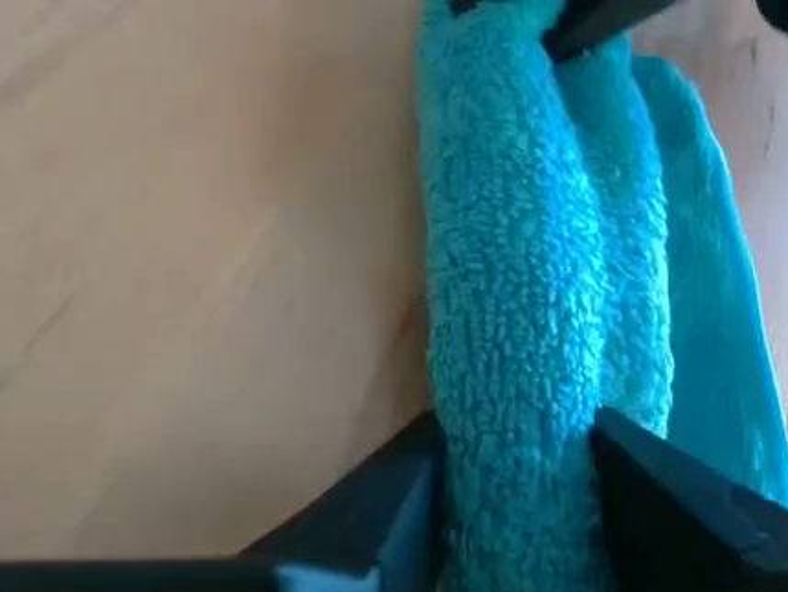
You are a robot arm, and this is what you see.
In the wrist camera view, aligning the jaws with the teal towel at (592,287) takes a move of 1.3cm right and 2.7cm up.
The camera sees the teal towel at (592,287) at a depth of 10.4cm.
